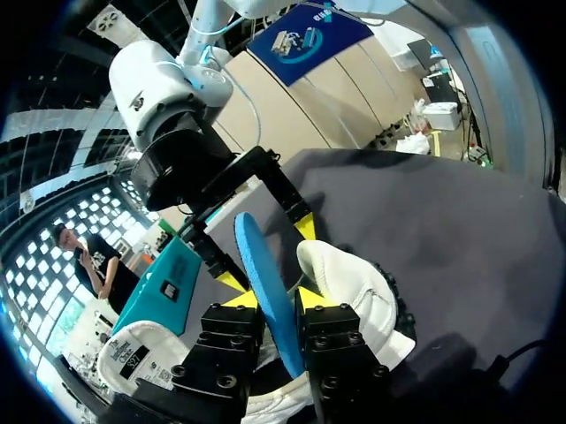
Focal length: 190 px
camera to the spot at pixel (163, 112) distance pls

The camera is 5.2 inches from the spot at pixel (163, 112).

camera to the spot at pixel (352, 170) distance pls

The camera is 15.4 inches from the spot at pixel (352, 170).

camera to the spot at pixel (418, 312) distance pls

The camera is 4.6 inches from the spot at pixel (418, 312).

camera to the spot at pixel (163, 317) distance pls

The camera is 13.1 inches from the spot at pixel (163, 317).

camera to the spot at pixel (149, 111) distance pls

The camera is 4.8 inches from the spot at pixel (149, 111).

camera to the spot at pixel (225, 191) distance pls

The camera is 6.6 inches from the spot at pixel (225, 191).

